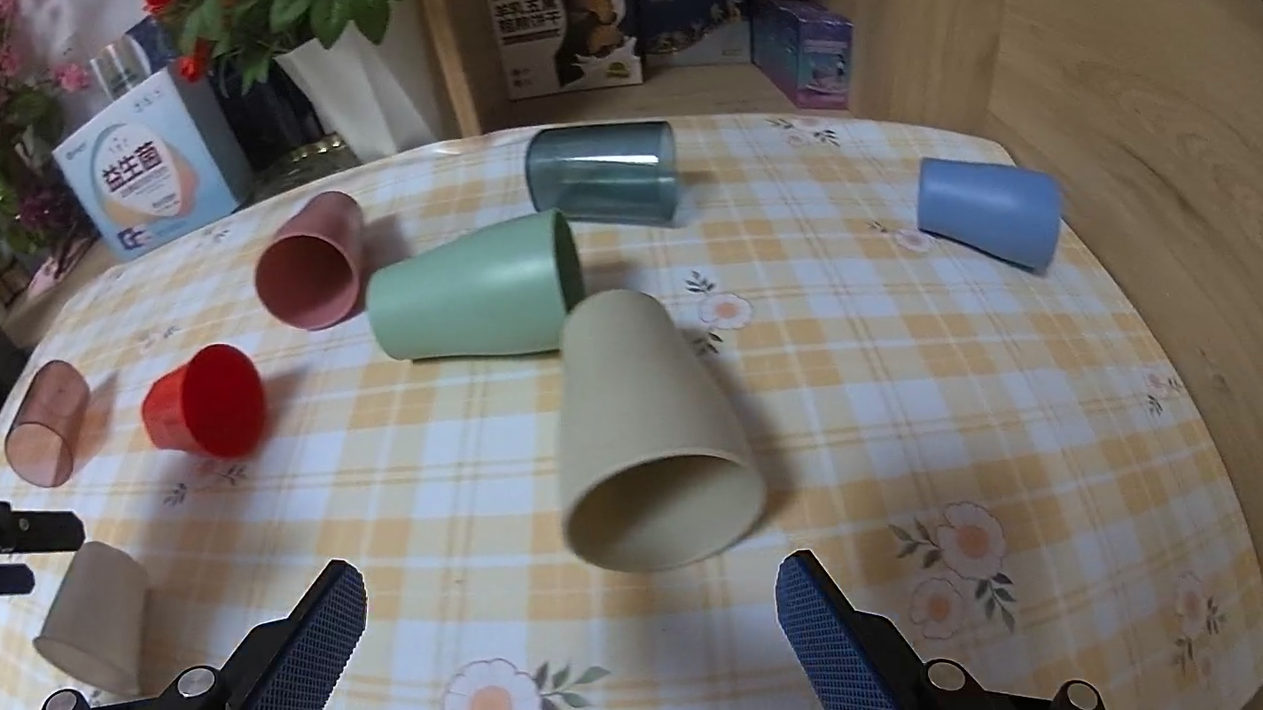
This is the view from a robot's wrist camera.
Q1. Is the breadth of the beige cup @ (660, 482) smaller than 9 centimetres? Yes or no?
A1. yes

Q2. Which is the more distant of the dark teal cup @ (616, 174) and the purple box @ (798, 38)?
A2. purple box

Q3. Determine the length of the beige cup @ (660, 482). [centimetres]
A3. 11.4

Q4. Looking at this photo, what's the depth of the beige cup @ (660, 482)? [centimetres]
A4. 22.5

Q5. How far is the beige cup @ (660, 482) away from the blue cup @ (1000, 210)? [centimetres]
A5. 30.0

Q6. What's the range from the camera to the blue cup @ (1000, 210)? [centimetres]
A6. 25.8

